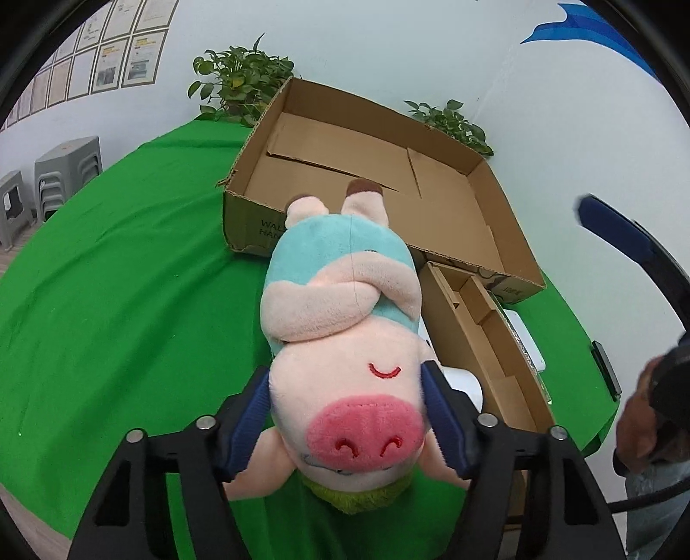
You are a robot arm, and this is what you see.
The surface at x=278, y=205 lies at roughly 30.5 cm from the camera.
Between the surface at x=447, y=502 and the surface at x=447, y=132, the one more in the foreground is the surface at x=447, y=502.
Seen from the camera, of the surface at x=315, y=226 and the surface at x=315, y=179 the further one is the surface at x=315, y=179.
